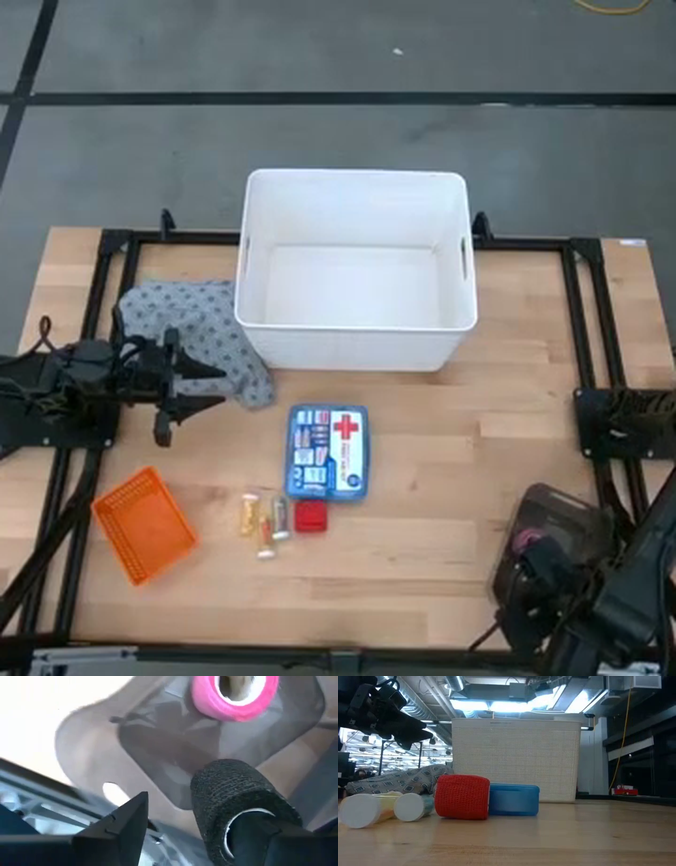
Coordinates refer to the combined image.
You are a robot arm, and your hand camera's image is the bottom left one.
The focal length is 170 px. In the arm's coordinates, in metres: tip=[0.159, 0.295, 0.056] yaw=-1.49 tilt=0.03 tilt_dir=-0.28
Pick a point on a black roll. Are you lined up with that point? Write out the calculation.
Black roll: pixel (238, 802)
Where the gripper would land: (177, 764)
Error right in the image ~ 0.025 m
Error up in the image ~ 0.010 m (measured in the arm's xy plane; from this camera angle, the point appears below the landing spot)
Image right, in the arm's axes = (cos(yaw), sin(yaw)) = (cos(-1.49), sin(-1.49)) = (0.081, -0.997)
Image up, in the arm's axes = (-sin(yaw), cos(yaw)) = (0.997, 0.081)
Move = error right * image right + error up * image up = 0.025 * (0.081, -0.997) + 0.010 * (0.997, 0.081) = (0.012, -0.024) m
Goal = tip + move = (0.159, 0.295) + (0.012, -0.024) = (0.171, 0.271) m
Length of the move = sqrt(0.012**2 + (-0.024)**2) = 0.027 m
Lined up (within 0.02 m)? 0.027 >= 0.02, so no
